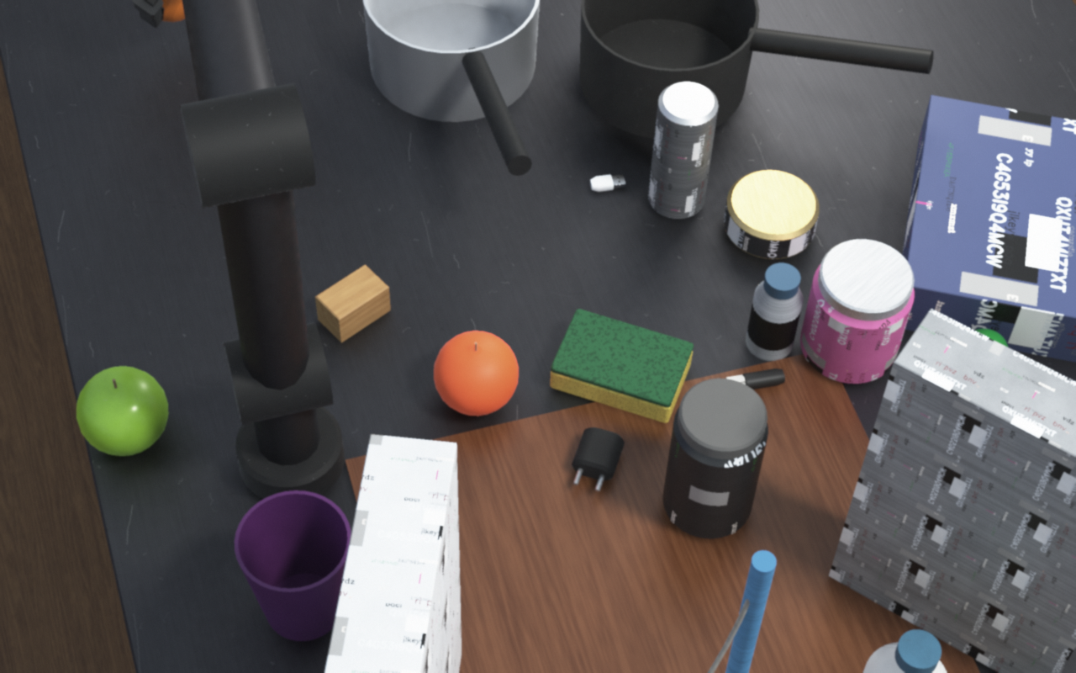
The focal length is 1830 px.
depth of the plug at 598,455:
1.53 m
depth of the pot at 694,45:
1.84 m
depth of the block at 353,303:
1.60 m
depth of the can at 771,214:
1.67 m
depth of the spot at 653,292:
1.66 m
